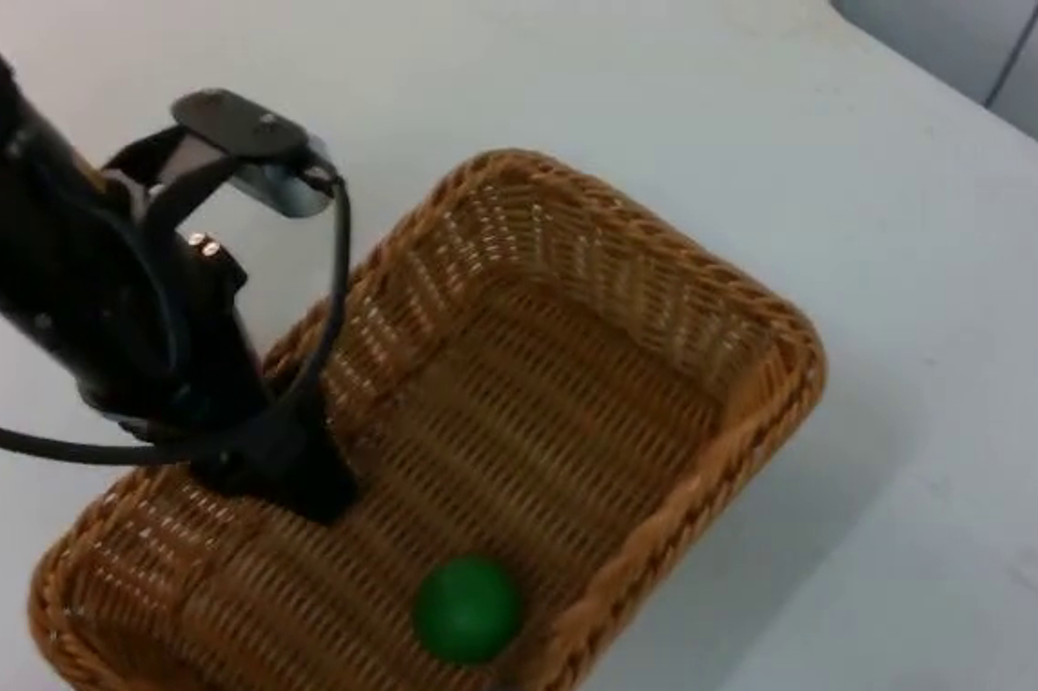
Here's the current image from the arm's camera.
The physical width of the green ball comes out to 4.5 cm.
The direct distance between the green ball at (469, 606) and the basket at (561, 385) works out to 12.8 cm.
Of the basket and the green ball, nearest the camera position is the green ball.
